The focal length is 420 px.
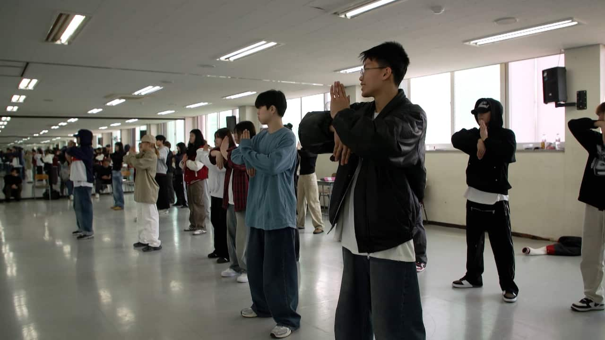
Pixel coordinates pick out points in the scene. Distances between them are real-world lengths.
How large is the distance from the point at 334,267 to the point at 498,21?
3.47 meters

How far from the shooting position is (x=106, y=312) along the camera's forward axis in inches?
142

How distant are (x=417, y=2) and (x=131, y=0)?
2893 mm

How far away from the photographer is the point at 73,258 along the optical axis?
18.5 ft

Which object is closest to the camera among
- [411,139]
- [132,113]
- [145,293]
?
[411,139]

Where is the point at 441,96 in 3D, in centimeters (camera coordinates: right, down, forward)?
(287, -153, 875)

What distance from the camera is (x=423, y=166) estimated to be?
1.71 meters

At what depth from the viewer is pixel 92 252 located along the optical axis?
5.94m

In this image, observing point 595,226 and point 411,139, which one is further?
point 595,226

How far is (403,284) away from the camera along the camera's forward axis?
1652 mm

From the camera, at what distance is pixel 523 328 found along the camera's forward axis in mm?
3195

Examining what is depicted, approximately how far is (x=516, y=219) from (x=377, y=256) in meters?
6.37

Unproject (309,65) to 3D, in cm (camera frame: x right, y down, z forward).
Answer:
(12, -190, 770)

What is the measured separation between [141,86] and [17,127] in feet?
44.5

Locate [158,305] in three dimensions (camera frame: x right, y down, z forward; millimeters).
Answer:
(-1283, 1203, 3771)

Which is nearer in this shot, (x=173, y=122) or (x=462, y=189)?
(x=462, y=189)

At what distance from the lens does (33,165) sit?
17.0 meters

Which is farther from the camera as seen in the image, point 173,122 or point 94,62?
point 173,122

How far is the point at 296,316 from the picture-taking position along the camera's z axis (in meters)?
3.13

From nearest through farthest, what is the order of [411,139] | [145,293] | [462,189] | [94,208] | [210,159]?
[411,139] < [145,293] < [210,159] < [462,189] < [94,208]

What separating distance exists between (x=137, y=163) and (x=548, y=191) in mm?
6230

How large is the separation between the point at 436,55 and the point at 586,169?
3.82 metres

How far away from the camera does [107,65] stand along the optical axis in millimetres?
7426
